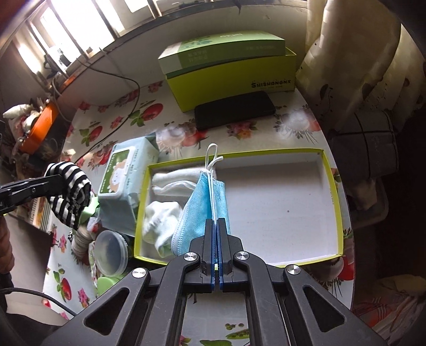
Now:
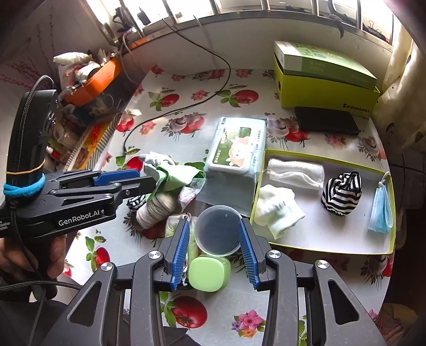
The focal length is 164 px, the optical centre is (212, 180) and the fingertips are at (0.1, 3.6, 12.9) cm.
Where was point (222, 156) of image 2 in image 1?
[106, 184]
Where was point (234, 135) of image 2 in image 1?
[116, 161]
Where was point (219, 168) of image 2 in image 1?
[103, 197]
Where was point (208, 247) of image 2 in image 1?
[104, 268]
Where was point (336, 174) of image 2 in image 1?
[242, 168]
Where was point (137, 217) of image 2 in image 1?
[72, 247]
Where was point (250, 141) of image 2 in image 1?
[127, 163]
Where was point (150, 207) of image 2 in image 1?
[76, 238]
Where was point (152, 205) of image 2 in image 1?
[76, 236]
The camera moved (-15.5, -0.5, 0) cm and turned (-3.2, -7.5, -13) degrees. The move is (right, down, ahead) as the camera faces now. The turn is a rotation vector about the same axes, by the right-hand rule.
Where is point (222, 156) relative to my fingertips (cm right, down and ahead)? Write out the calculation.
In image 1: (106, 184)
Lens distortion: too large to triangulate
Depth by eye ~ 24.8 cm
Right of the camera ~ 1.6 cm
Down from the camera ~ -3.8 cm
From the fingertips = (right, down, depth) - fingertips = (1.6, -3.8, 24.8) - (0.1, 3.6, 12.9) = (1.5, -7.4, 11.9) cm
Would the fingertips close on that exact spot? no
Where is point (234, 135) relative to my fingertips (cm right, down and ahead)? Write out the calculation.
In image 1: (116, 161)
Lens distortion: too large to triangulate
Depth by eye ~ 26.2 cm
Right of the camera ~ 3.6 cm
Down from the camera ~ -7.6 cm
From the fingertips = (right, down, depth) - fingertips = (3.6, -7.6, 26.2) - (0.1, 3.6, 12.9) = (3.5, -11.2, 13.3) cm
Would the fingertips close on that exact spot? no
